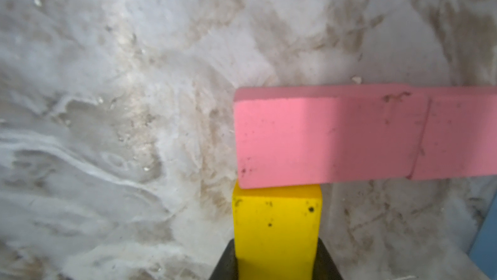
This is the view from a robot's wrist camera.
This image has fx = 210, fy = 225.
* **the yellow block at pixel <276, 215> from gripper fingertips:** 3 centimetres
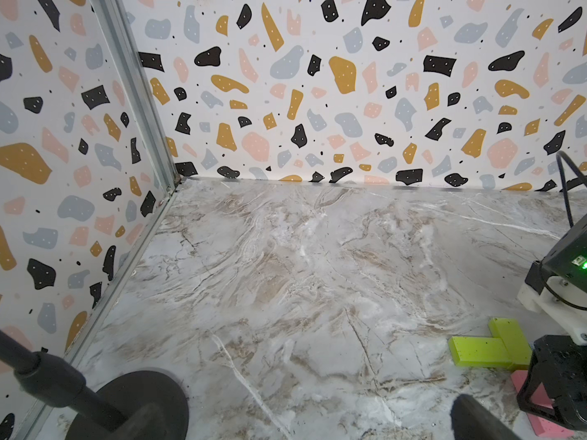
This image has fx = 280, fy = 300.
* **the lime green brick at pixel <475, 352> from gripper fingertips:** 31 centimetres
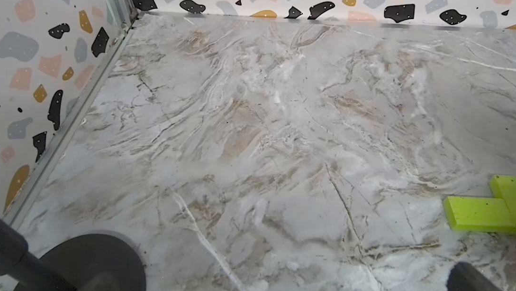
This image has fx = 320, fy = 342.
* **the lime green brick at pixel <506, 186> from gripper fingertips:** 36 centimetres
